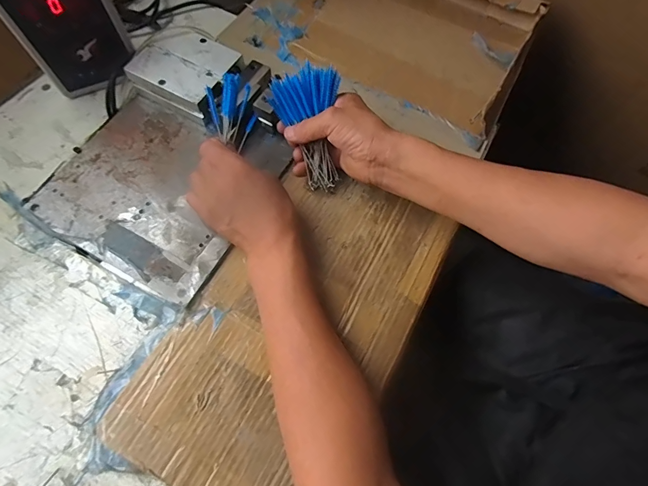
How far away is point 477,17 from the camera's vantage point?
606mm

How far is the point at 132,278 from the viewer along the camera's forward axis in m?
0.398

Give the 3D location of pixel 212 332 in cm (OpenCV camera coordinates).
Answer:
(-11.3, 9.1, 38.0)

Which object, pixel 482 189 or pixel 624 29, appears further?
pixel 624 29

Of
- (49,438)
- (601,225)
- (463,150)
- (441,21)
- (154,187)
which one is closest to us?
(601,225)

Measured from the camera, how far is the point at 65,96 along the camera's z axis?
0.500 m

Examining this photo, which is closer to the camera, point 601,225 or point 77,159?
point 601,225

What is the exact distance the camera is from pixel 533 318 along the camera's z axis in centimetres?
47.4

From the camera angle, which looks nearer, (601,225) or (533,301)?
(601,225)

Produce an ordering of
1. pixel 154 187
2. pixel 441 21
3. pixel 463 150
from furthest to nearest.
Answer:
pixel 441 21
pixel 463 150
pixel 154 187

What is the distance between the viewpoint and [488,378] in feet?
1.488

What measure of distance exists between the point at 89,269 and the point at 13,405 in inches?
5.54

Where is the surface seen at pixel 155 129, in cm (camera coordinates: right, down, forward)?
(-21.3, -14.3, 47.2)

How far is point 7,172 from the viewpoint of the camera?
45.2cm

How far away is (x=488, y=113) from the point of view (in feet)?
1.554

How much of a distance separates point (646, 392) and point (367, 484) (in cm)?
27.7

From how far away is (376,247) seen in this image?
0.426m

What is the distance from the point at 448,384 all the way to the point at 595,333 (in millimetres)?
187

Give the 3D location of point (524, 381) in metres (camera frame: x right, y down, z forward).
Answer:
(0.234, 0.162, 0.437)

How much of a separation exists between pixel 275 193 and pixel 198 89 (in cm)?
18.6

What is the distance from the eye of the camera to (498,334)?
0.478 meters

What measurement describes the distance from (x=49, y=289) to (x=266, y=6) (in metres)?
0.499

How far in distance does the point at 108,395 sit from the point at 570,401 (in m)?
0.464
